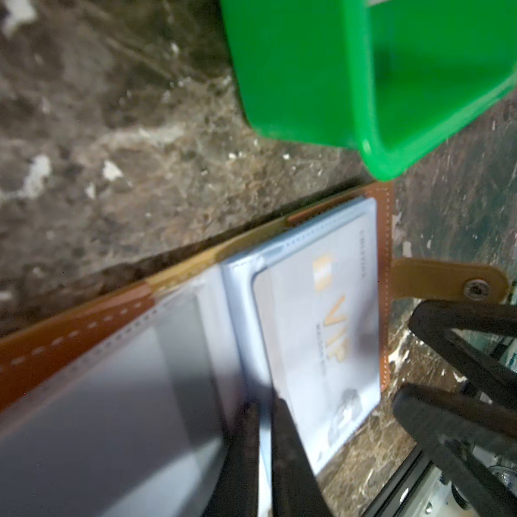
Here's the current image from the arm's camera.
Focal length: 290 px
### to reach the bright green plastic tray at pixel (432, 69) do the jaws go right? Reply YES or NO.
YES

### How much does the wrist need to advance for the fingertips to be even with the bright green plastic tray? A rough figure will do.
That'd be 0.06 m.

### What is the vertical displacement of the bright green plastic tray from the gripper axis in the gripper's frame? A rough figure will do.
Move 0.10 m up.

